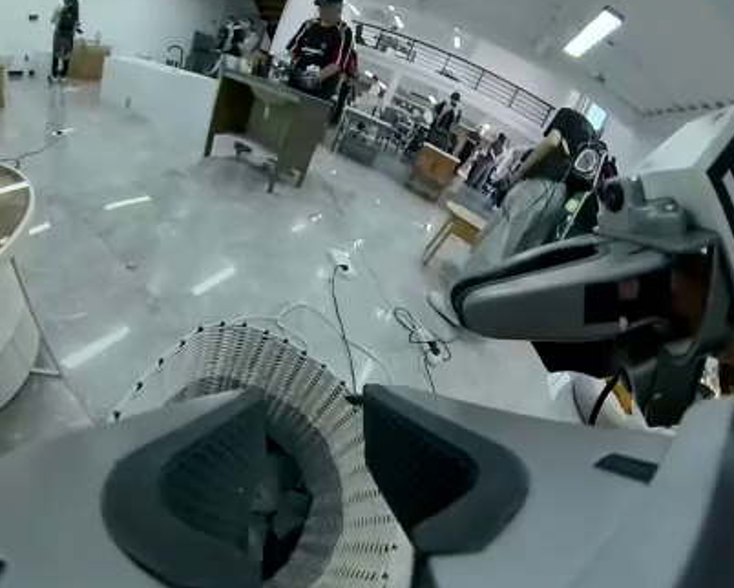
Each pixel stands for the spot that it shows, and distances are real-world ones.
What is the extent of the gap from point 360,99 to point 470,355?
428.9 centimetres

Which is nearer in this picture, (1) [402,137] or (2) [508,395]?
(2) [508,395]

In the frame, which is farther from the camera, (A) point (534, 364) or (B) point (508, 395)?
(A) point (534, 364)

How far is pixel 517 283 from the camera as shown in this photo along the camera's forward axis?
12.8cm

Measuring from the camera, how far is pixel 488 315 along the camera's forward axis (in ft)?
0.443

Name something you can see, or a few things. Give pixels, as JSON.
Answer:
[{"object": "clothes", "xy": [274, 499]}]

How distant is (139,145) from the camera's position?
1446 millimetres

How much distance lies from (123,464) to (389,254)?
6.416 ft

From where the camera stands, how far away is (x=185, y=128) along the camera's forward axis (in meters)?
1.953

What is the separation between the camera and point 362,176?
11.039 feet

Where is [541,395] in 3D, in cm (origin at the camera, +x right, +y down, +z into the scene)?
(107.9, 63.6, 159.8)

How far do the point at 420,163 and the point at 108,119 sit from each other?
12.598ft

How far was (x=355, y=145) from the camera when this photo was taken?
387.3cm

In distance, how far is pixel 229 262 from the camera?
1.090m

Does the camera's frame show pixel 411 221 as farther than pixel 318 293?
Yes

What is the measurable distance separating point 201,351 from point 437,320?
1398mm

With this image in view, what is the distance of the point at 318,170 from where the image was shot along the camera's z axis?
2.709 metres

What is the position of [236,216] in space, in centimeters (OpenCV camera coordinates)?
(-72.3, -42.7, 137.6)
